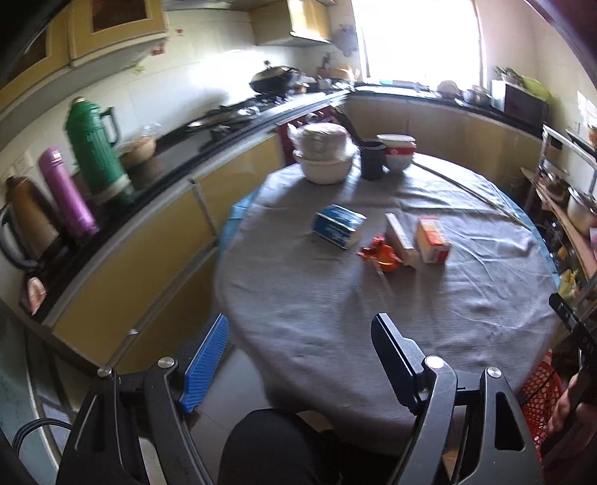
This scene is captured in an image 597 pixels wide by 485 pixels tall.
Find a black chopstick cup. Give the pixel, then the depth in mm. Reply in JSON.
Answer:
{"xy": [372, 159], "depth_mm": 582}

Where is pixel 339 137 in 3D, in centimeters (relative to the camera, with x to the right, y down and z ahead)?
(10.9, -31.2, 54.1)

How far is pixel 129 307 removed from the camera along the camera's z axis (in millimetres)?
459

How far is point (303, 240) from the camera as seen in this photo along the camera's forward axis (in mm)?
476

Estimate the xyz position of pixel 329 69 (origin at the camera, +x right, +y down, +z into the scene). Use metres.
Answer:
(0.275, -1.627, 1.499)

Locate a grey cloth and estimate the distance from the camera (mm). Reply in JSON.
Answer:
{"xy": [336, 317], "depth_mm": 341}

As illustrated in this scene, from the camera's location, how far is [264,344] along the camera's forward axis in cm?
32.2

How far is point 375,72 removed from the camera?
153.8 cm

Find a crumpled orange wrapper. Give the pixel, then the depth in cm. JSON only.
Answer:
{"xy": [381, 256], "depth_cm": 36.9}

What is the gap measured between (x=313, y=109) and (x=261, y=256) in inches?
36.32

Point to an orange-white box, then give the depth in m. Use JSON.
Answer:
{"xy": [432, 241], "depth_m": 0.357}

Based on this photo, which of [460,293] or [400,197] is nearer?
[460,293]

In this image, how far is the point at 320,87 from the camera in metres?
1.49

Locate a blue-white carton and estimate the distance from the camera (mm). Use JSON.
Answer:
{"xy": [338, 226], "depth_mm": 437}

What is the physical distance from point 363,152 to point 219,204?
0.45m

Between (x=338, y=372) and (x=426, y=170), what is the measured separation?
677mm

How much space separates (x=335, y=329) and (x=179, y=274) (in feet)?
1.58

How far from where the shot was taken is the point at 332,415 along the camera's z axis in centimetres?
24.6

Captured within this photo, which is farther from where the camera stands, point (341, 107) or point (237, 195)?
point (341, 107)

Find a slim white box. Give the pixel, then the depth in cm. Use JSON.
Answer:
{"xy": [401, 239], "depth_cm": 37.3}

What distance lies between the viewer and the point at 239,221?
0.55 meters

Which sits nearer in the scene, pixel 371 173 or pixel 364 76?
pixel 371 173

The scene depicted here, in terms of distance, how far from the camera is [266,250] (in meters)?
0.47
